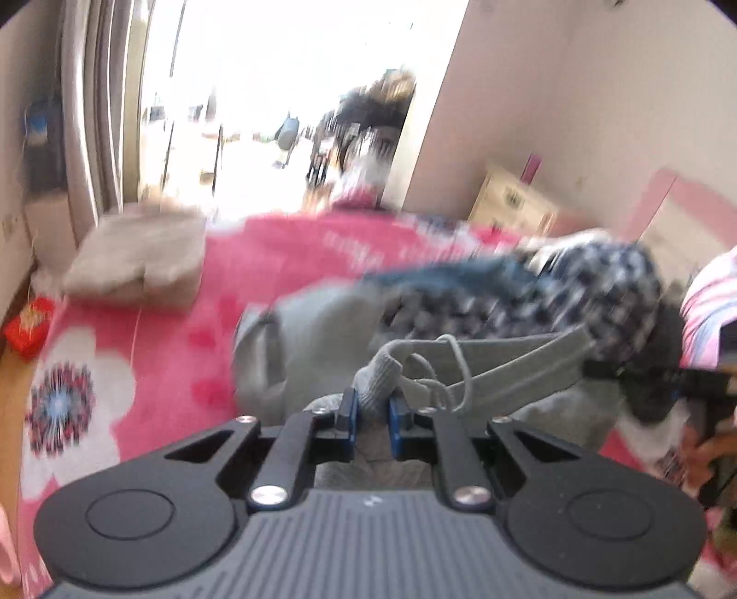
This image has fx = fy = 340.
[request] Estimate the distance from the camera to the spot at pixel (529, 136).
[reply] 1.66 metres.
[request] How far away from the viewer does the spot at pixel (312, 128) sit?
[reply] 2.07 metres.
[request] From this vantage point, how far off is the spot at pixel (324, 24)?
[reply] 2.11 metres.
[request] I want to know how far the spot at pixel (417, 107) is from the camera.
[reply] 1.66 metres.
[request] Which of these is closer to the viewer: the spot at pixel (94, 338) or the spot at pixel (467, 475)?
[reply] The spot at pixel (467, 475).
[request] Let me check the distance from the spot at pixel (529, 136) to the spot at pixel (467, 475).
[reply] 2.13 metres.
